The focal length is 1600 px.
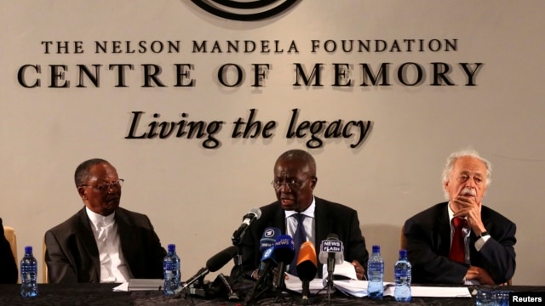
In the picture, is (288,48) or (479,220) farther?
(288,48)

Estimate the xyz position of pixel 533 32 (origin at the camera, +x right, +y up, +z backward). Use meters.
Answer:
(1.70, 0.78, -10.39)

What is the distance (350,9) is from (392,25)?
296 mm

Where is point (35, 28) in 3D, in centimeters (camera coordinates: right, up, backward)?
(-158, 83, -1069)

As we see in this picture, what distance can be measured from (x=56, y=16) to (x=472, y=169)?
3.14m

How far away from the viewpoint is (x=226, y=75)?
417 inches

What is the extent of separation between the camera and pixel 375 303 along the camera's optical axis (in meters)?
6.95

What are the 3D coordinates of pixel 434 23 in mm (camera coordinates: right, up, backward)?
(1058, 847, -10430)

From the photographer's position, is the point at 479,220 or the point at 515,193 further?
the point at 515,193

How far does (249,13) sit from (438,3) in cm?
125

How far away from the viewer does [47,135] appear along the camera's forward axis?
424 inches

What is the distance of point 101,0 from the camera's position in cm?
1062

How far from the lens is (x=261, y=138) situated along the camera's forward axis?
417 inches

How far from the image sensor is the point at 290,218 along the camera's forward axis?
908cm

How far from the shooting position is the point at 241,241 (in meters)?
6.84

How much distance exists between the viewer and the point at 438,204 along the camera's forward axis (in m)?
9.44

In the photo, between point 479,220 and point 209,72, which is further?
point 209,72

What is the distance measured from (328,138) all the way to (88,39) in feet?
5.67

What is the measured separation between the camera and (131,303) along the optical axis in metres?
6.99

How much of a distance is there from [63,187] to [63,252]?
6.93ft

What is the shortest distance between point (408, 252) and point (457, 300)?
1999 millimetres
